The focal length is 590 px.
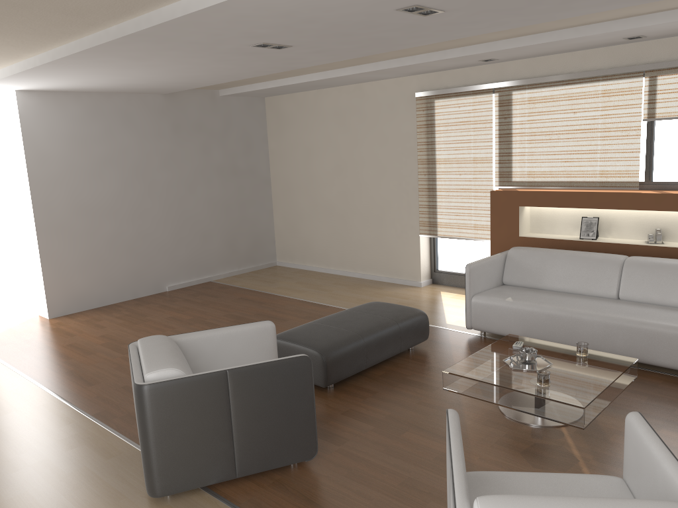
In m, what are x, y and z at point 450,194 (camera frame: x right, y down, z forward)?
(1.27, -0.67, 6.68)

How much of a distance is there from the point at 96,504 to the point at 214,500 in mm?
609

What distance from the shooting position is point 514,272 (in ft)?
18.2

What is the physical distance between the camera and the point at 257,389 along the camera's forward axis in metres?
3.07

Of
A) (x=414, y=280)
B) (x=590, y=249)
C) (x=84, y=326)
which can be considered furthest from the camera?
(x=414, y=280)

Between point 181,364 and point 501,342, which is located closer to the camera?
point 181,364

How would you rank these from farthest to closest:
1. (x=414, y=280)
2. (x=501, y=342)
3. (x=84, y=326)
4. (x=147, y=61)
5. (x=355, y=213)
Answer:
(x=355, y=213) > (x=414, y=280) > (x=84, y=326) > (x=147, y=61) > (x=501, y=342)

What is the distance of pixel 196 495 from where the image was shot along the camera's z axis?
3057mm

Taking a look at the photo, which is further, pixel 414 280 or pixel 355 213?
pixel 355 213

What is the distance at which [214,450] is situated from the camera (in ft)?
9.94

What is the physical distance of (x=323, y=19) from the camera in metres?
3.56

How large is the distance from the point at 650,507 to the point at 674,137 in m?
4.58

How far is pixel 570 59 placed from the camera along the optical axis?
555cm

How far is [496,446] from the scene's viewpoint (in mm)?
3392

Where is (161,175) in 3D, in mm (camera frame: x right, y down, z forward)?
(-2262, -1002, 7500)

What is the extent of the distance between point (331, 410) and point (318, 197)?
4613mm

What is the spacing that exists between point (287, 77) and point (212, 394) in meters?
4.95

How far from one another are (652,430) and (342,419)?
206 centimetres

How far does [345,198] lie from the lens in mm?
7836

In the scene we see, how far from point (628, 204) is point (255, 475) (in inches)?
161

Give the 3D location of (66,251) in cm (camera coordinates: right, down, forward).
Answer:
(-311, -3, 671)

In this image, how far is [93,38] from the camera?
13.2 feet

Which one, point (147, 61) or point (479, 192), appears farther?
point (479, 192)
